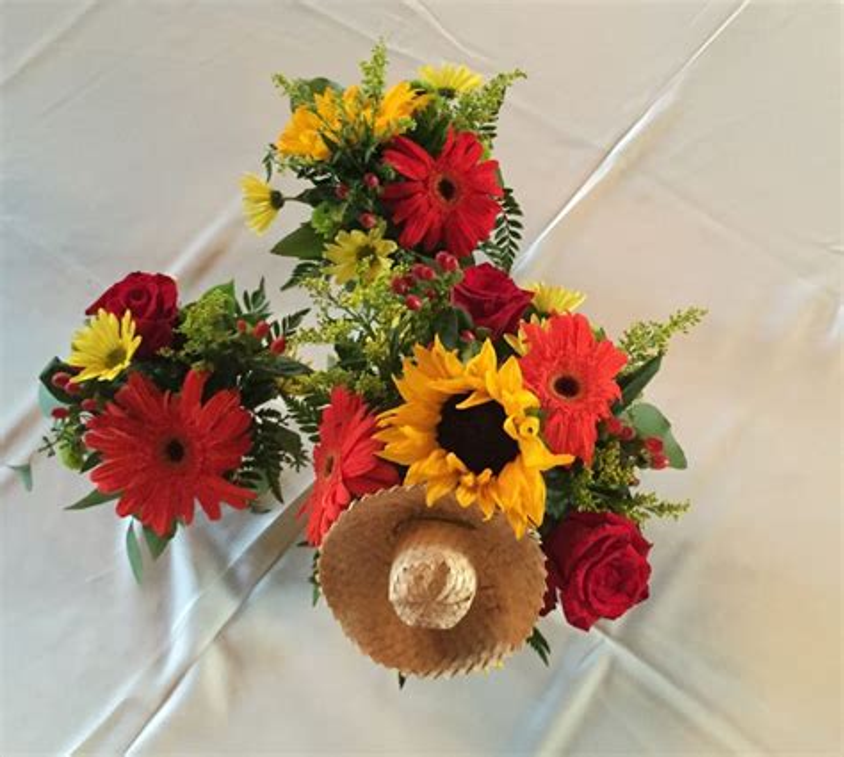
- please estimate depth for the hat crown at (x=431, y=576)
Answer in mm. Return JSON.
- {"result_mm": 639}
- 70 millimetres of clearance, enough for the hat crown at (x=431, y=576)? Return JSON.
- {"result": true}
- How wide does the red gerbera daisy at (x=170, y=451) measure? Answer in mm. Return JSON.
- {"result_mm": 105}
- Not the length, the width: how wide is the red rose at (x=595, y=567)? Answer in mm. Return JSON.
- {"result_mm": 73}
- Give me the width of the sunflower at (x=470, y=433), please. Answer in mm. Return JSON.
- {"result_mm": 114}
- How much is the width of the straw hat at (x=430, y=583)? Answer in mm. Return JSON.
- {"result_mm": 129}
